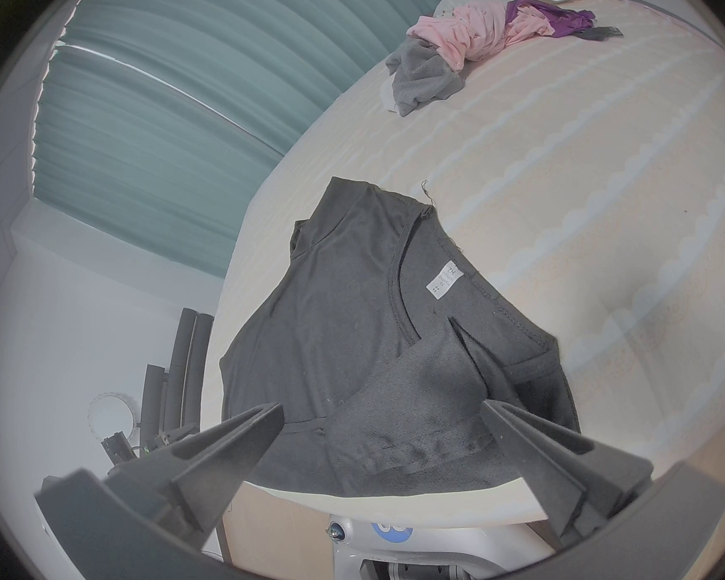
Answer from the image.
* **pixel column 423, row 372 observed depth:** 0.146 metres
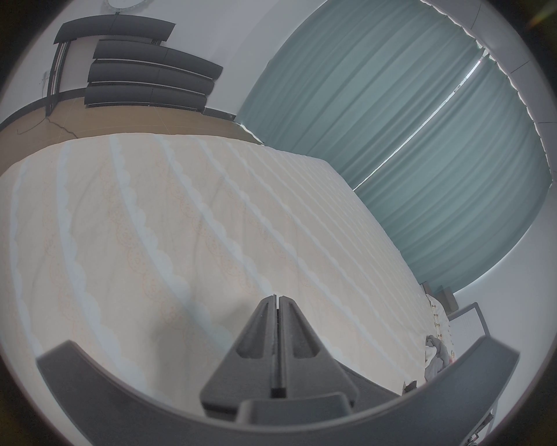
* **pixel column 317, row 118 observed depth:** 1.267 metres
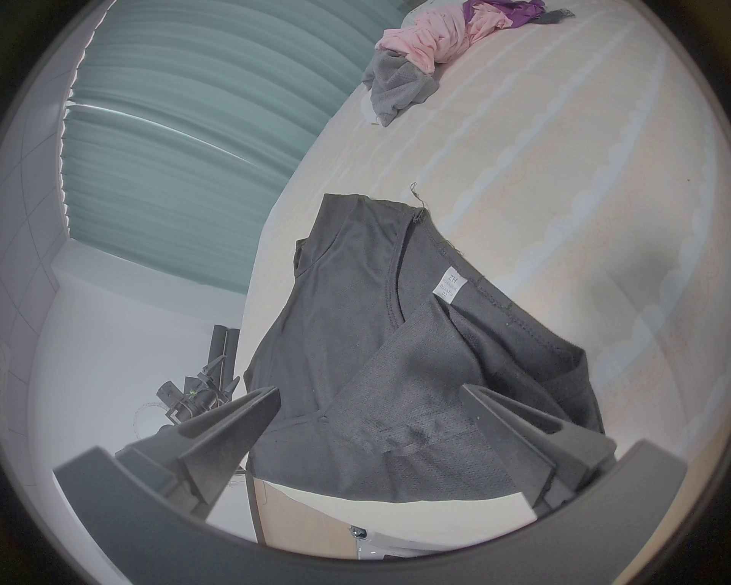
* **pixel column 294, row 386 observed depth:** 0.265 metres
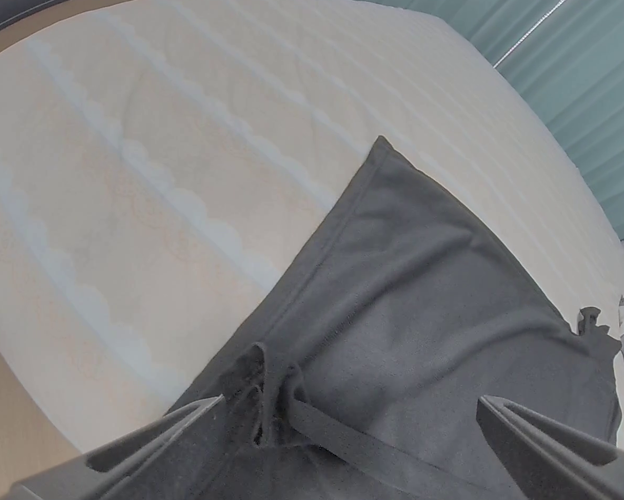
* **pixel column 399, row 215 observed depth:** 0.218 metres
